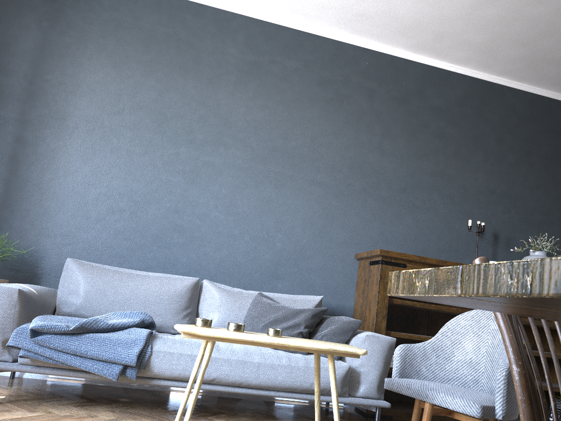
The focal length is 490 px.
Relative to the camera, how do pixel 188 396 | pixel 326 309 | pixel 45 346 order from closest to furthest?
pixel 188 396, pixel 45 346, pixel 326 309

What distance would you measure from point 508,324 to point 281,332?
1282mm

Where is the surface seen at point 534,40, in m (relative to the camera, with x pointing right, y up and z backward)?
(2.00, 1.40, -3.83)

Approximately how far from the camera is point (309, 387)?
2661 mm

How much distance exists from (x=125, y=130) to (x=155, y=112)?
264 mm

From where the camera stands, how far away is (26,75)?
11.4 ft

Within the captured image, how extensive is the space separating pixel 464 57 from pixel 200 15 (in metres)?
2.27

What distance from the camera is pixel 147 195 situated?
355cm

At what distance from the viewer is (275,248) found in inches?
147

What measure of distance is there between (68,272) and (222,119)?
5.22 feet

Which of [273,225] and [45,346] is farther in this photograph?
[273,225]

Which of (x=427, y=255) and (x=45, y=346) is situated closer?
(x=45, y=346)

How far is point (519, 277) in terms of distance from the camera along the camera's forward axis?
386 millimetres

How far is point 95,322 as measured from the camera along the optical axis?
2.53m

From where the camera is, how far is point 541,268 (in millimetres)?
366

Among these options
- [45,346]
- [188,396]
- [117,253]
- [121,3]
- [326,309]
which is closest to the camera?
[188,396]

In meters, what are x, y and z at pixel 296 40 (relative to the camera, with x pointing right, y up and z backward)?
(0.13, 1.47, -4.02)

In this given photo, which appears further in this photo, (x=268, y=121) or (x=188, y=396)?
(x=268, y=121)

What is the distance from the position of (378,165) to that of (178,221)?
1.69 m

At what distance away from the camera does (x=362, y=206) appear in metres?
3.95

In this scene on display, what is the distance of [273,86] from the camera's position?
12.8 ft

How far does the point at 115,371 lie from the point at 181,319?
2.59 feet

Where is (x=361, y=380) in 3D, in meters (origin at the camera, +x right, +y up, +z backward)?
(0.47, -0.94, -2.82)
